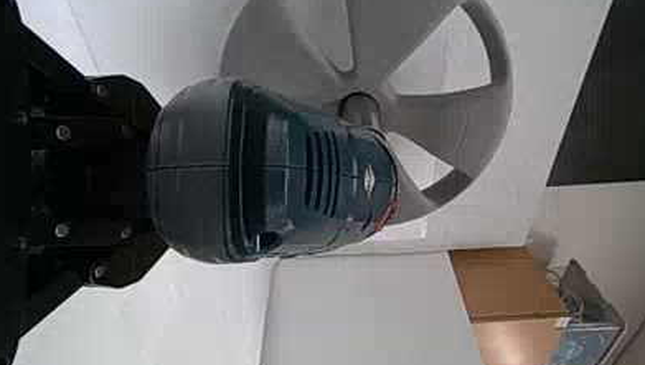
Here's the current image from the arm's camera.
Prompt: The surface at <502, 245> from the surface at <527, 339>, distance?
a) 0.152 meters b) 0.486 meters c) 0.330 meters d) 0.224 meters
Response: c

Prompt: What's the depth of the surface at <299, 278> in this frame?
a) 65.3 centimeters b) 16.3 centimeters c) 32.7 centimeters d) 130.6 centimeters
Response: d

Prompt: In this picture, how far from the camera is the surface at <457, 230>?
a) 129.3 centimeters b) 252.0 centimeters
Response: a

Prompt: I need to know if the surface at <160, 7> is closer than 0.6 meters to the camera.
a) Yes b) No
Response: a

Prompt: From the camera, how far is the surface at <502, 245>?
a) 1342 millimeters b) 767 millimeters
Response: a

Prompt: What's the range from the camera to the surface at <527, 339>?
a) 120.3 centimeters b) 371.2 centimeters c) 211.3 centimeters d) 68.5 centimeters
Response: a

